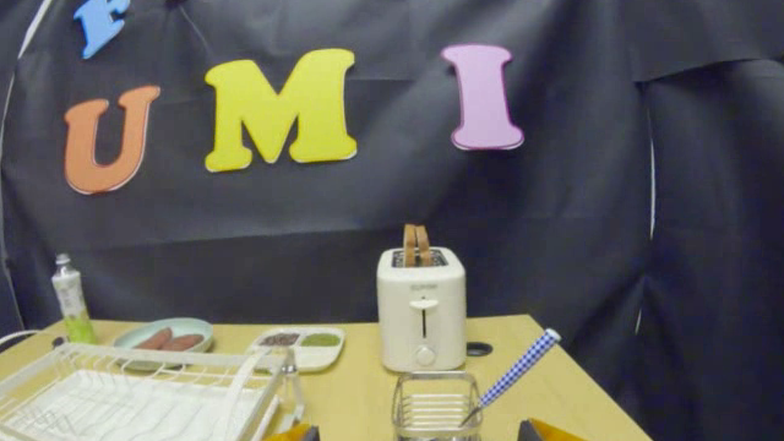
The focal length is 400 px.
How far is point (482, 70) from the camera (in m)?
0.773
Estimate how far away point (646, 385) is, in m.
0.852
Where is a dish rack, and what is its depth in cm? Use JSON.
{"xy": [129, 415], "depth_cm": 35.5}
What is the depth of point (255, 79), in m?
0.723
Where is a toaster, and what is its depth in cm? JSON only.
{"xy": [417, 293], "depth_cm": 51.8}
